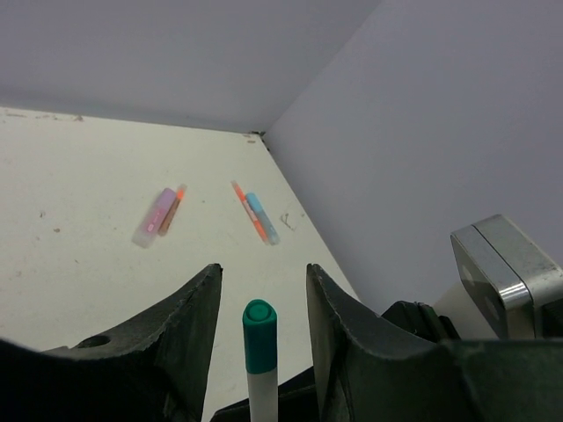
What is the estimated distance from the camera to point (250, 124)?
2.862 feet

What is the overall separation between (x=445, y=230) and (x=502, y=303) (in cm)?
63.1

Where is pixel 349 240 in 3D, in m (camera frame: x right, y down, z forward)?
(0.151, 0.065, 0.830)

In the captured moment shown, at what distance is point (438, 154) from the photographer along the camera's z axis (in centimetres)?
69.5

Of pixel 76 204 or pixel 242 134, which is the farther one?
pixel 242 134

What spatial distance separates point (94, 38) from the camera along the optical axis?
1.552ft

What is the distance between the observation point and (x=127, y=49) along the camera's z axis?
0.516 meters

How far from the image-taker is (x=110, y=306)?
416mm

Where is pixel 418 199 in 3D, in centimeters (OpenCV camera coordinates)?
(27.9, -3.1, 72.7)

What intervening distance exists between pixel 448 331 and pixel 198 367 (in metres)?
0.129

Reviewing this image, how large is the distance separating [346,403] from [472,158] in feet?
2.302

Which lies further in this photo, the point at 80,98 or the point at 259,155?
the point at 259,155

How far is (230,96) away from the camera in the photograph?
2.414 feet

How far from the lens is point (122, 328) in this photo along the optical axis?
3.27 inches

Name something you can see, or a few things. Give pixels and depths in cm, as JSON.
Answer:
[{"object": "purple marker", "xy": [156, 217], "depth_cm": 52.2}]

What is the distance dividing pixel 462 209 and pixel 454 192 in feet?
0.125

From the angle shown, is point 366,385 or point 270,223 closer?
point 366,385

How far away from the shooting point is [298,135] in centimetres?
89.4
